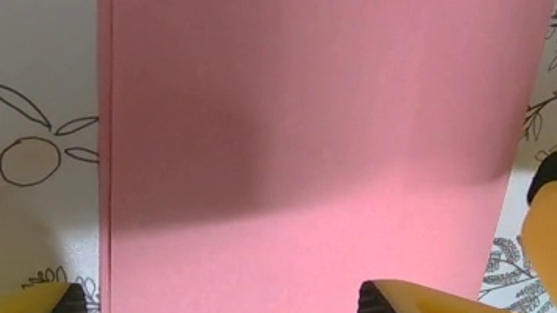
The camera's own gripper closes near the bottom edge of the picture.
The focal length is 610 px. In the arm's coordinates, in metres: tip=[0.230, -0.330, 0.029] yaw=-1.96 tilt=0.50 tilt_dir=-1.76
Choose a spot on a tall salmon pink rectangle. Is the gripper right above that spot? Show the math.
Tall salmon pink rectangle: at (332, 21)
Going straight down, the gripper lands at: (184, 257)
Error right in the picture ~ 0.028 m
Error up in the picture ~ 0.039 m
Picture right, in the arm's axes = (cos(yaw), sin(yaw)) = (cos(-1.96), sin(-1.96)) = (-0.379, -0.925)
Picture up, in the arm's axes = (-sin(yaw), cos(yaw)) = (0.925, -0.379)
Move = error right * picture right + error up * picture up = 0.028 * (-0.379, -0.925) + 0.039 * (0.925, -0.379) = (0.025, -0.041) m
Target = tip + move = (0.230, -0.330) + (0.025, -0.041) = (0.255, -0.371) m
Length of the move = sqrt(0.025**2 + (-0.041)**2) = 0.048 m
Lined up (within 0.02 m)? 0.048 >= 0.02, so no
